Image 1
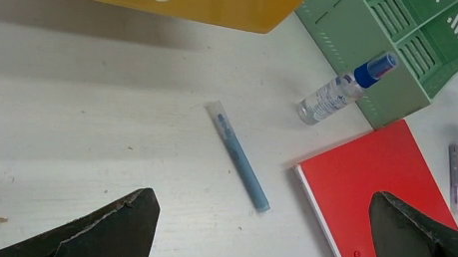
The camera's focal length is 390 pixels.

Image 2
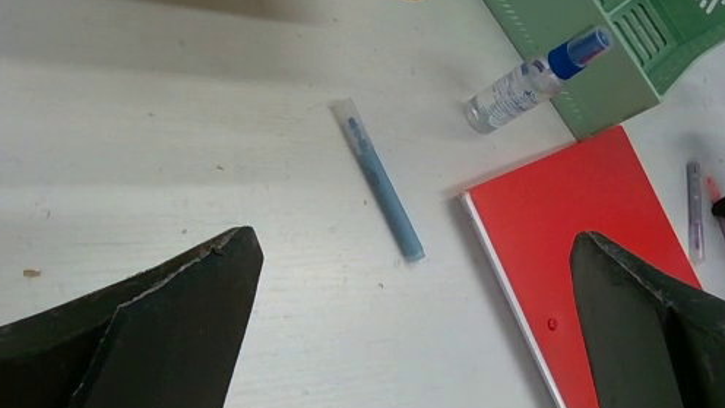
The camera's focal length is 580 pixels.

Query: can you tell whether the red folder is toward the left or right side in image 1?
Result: right
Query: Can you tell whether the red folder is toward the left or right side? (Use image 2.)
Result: right
